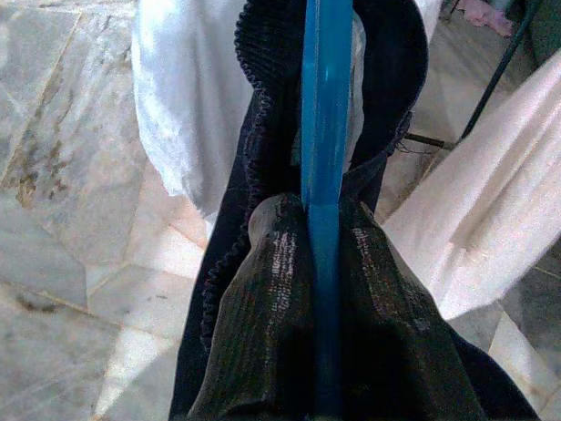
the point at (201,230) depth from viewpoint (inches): 34
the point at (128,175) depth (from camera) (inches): 36
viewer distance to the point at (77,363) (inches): 28
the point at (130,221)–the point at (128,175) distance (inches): 5
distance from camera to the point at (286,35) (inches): 5
